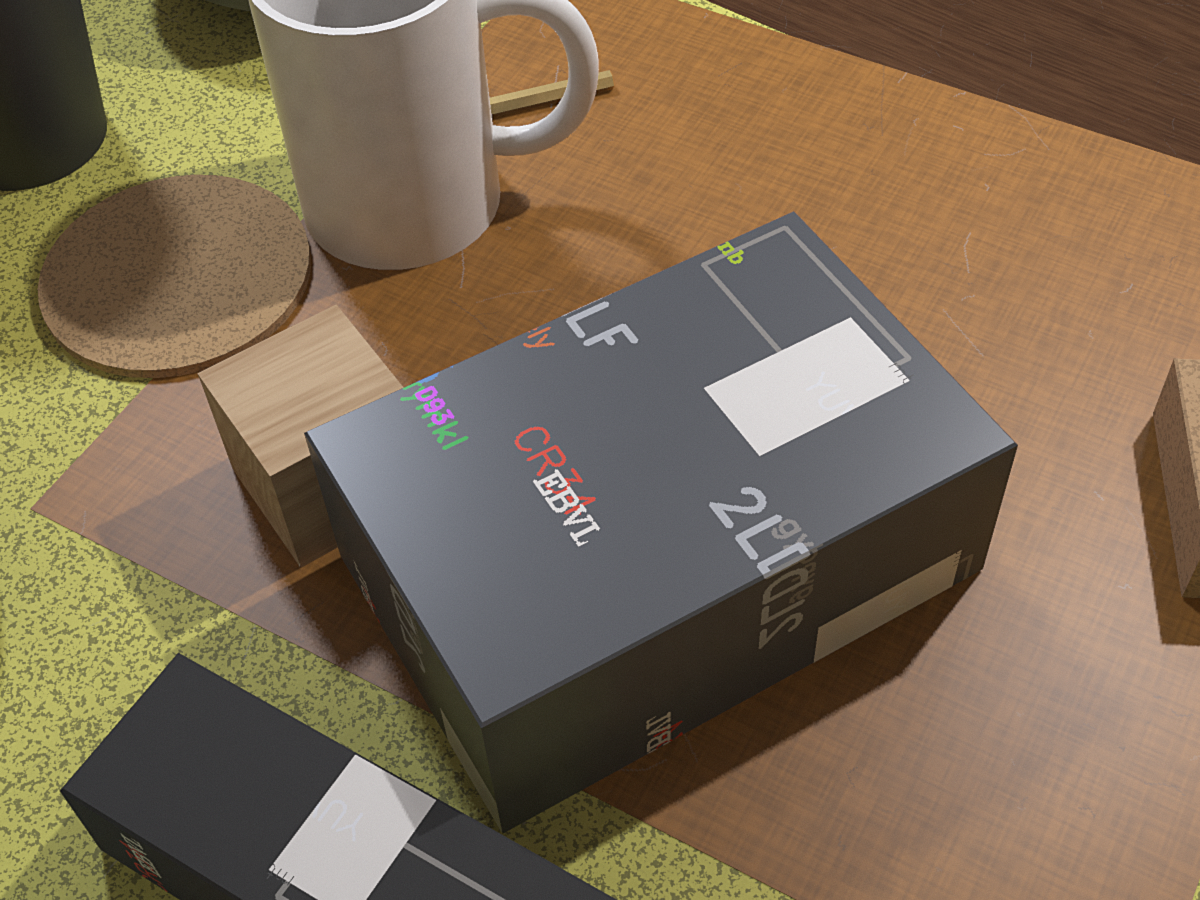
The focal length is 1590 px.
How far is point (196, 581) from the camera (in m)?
0.464
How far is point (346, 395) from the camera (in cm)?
44.7
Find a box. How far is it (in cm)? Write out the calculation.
Location: (657, 508)
Opposite edges: (390, 640), (923, 346)
Apparent span = √((923 − 390)² + (640 − 346)²) = 609 px
Physical span ≈ 16.5 cm
Depth = focal length × physical span / apparent span = 1590 × 16.5 / 609 = 43.1 cm
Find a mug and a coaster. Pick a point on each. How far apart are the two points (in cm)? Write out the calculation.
Mug: pixel (404, 118), depth ≈ 48.9 cm
Coaster: pixel (174, 276), depth ≈ 53.5 cm
Gap across the image ≈ 9.4 cm
Depth gap = 53.5 − 48.9 = 4.6 cm
Straight-line distance = √(gap across the image² + depth gap²) = √(9.4² + 4.6²) = 10.5 cm
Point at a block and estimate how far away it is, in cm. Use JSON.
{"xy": [287, 406], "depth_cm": 44.5}
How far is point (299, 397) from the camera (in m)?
0.447
